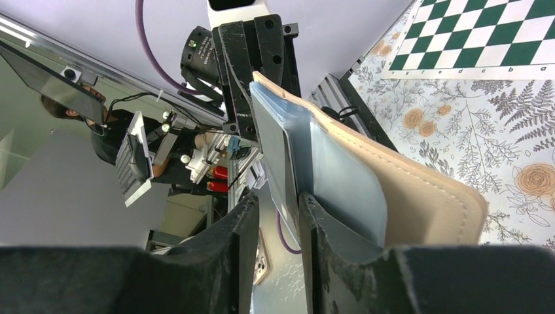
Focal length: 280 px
Tell me the gap between the fingertips and the tan outer cover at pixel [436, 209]. Report lengths in millimetres. No need to be exact. Answer: Close to 83 mm.
